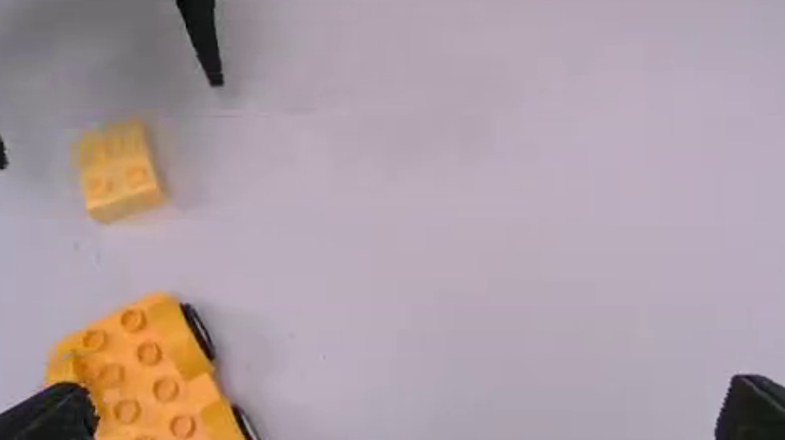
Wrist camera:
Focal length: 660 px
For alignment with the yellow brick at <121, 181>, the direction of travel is left.
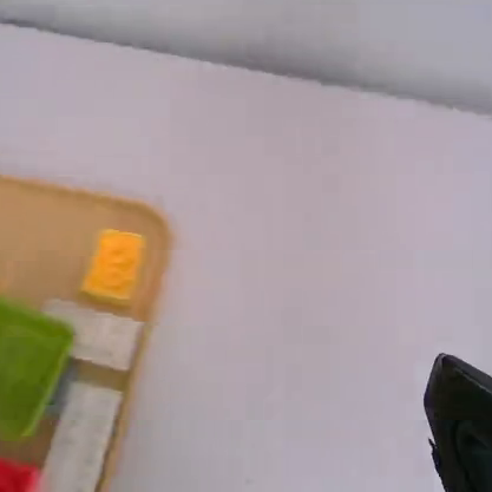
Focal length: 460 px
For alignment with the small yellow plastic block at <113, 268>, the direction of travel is left.
